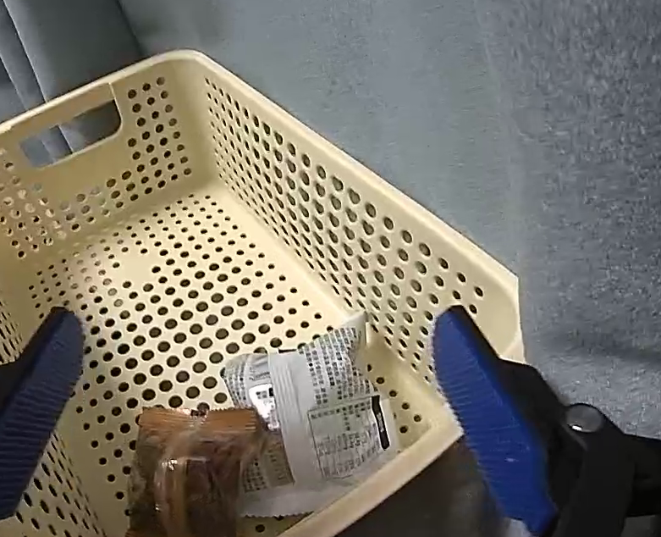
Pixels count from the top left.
- pixel (134, 412) distance to camera: 10 inches
- pixel of the white packet: (319, 410)
- pixel (276, 389)/pixel (463, 215) closer to camera: pixel (463, 215)
- the brown packet seen at (192, 486) range from camera: 8 inches
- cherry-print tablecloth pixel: no cherry-print tablecloth visible
